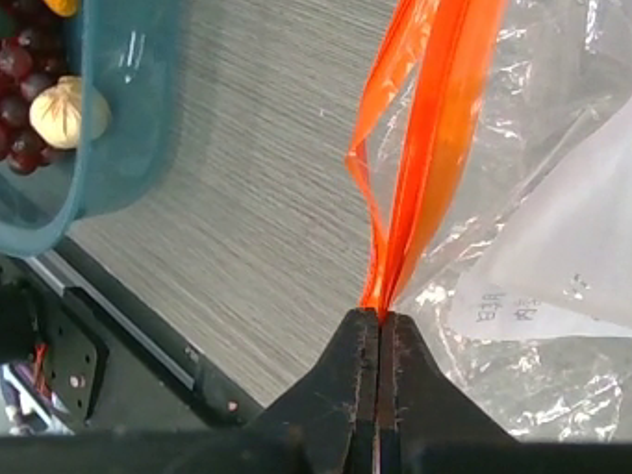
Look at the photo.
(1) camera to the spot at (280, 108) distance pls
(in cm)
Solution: 39.3 centimetres from the camera.
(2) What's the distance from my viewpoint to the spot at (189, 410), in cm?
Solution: 47.8 centimetres.
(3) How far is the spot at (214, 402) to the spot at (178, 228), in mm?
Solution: 116 millimetres
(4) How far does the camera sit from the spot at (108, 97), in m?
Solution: The camera is 0.421 metres from the spot at (108, 97).
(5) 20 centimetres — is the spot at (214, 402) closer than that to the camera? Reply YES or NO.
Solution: NO
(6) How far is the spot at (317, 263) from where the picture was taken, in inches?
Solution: 15.2 inches or so.
